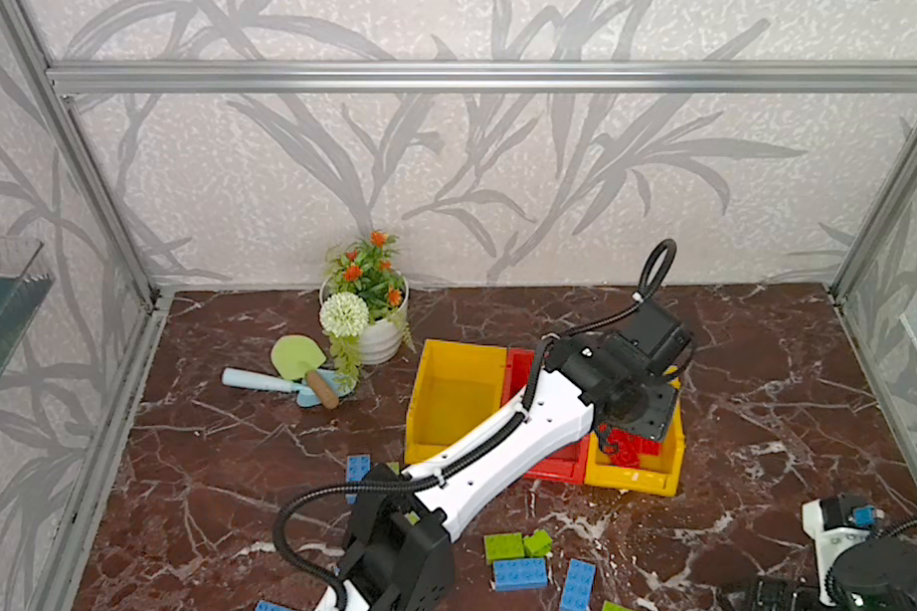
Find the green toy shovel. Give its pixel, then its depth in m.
(295, 358), 1.139 m
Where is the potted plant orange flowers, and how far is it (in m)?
(364, 305), 1.010 m
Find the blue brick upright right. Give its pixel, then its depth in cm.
(578, 583), 89.7 cm
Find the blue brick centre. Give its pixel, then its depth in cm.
(513, 574), 90.5 cm
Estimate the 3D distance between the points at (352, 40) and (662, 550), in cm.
76.7
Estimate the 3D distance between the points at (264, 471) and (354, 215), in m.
0.422
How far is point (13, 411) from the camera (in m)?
0.929
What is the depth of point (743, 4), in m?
0.914
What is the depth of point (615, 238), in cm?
119.6
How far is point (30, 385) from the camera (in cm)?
96.5
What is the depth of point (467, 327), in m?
1.185
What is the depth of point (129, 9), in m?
0.910
